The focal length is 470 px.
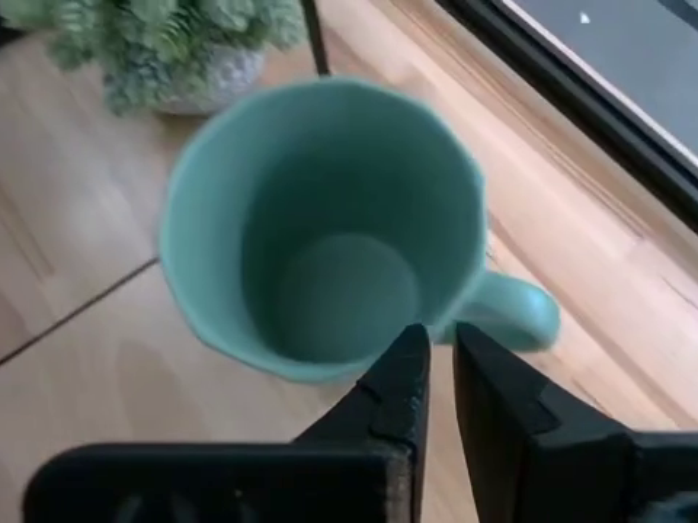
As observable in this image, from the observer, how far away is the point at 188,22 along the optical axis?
216mm

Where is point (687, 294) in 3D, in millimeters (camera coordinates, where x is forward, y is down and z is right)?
(252, 19, 194)

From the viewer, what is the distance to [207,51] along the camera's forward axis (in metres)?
0.234

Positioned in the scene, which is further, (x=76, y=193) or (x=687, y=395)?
(x=76, y=193)

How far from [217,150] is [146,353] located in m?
0.118

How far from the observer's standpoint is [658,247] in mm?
263

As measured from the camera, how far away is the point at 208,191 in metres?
0.142

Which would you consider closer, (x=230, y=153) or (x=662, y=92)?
(x=230, y=153)

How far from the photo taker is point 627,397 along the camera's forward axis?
0.236 metres

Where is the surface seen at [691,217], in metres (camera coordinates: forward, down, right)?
(0.263, -0.027, 0.205)

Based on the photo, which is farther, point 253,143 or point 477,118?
point 477,118

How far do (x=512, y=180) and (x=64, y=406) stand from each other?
25.8 cm

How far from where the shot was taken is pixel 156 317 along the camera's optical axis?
0.725ft

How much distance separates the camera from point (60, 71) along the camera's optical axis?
1.090ft

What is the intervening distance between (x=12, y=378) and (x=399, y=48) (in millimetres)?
288

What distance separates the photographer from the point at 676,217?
0.269m

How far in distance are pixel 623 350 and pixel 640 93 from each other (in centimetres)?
126.0

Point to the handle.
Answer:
(511,308)
